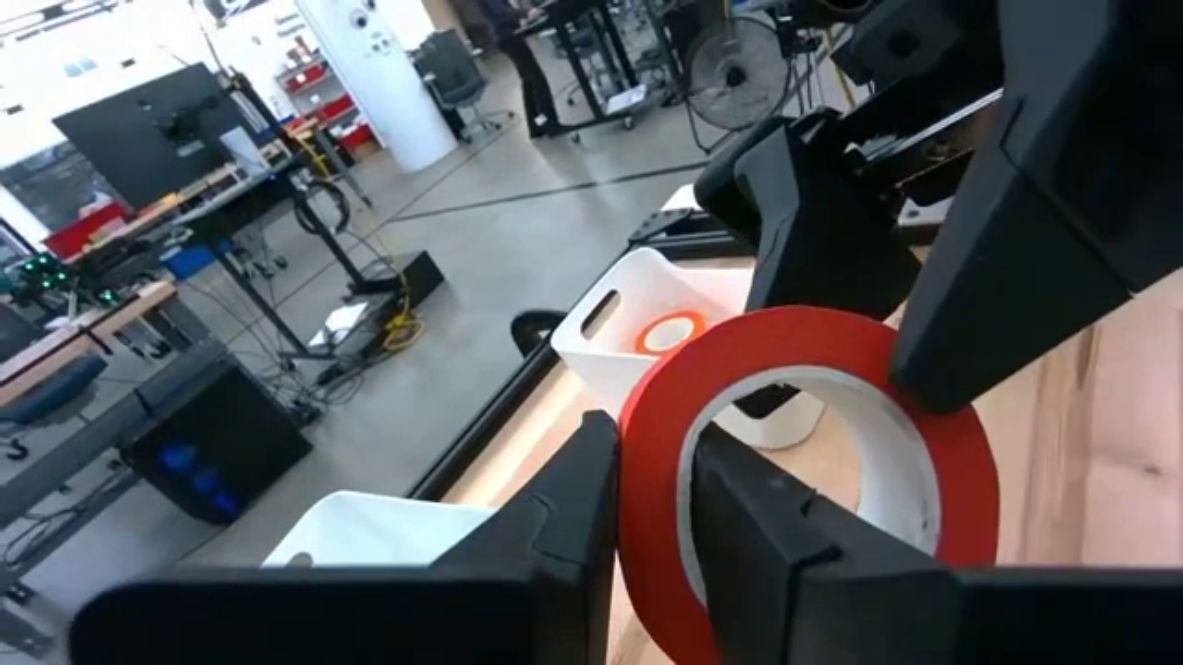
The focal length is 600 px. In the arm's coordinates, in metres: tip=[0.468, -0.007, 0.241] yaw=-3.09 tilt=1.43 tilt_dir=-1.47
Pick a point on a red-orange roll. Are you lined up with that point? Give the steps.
Red-orange roll: at (651, 484)
Where the gripper would land, going straight down: (651, 442)
Error right in the image ~ 0.000 m
Error up in the image ~ -0.015 m
Image right, in the arm's axes = (cos(yaw), sin(yaw)) = (cos(-3.09), sin(-3.09)) = (-0.999, -0.052)
Image up, in the arm's axes = (-sin(yaw), cos(yaw)) = (0.052, -0.999)
Move = error right * image right + error up * image up = 0.000 * (-0.999, -0.052) + (-0.015) * (0.052, -0.999) = (-0.001, 0.015) m
Goal = tip + move = (0.468, -0.007) + (-0.001, 0.015) = (0.467, 0.008) m
Distance to move = sqrt((-0.001)**2 + 0.015**2) = 0.015 m
Lined up (within 0.02 m)? 0.015 < 0.02, so yes
